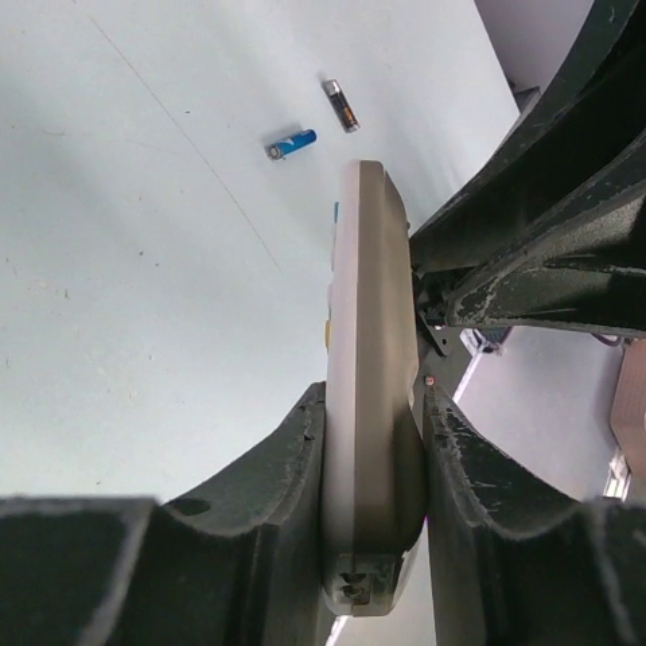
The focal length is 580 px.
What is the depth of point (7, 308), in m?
0.28
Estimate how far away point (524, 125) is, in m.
0.21
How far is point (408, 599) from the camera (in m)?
0.49
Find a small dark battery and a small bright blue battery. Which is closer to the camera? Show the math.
Small dark battery: at (338, 100), depth ~ 46.3 cm
Small bright blue battery: at (290, 144), depth ~ 41.9 cm
Compare the depths: 41.9 < 46.3
Closer to the camera: small bright blue battery
